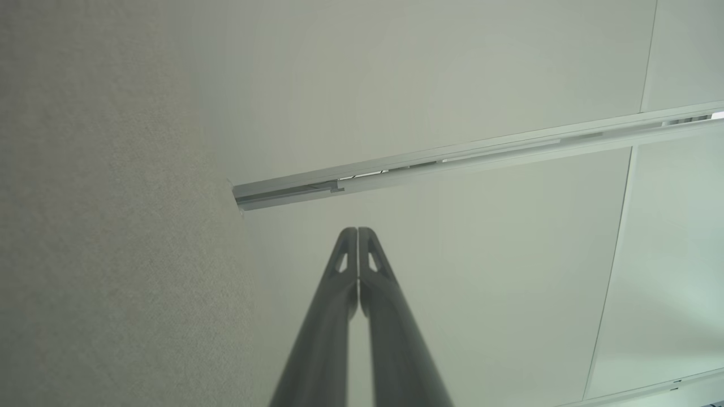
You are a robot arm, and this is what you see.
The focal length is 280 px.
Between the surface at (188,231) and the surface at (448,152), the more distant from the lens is the surface at (448,152).
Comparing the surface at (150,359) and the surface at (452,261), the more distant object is the surface at (452,261).
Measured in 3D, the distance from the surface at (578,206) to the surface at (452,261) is 388 millimetres.
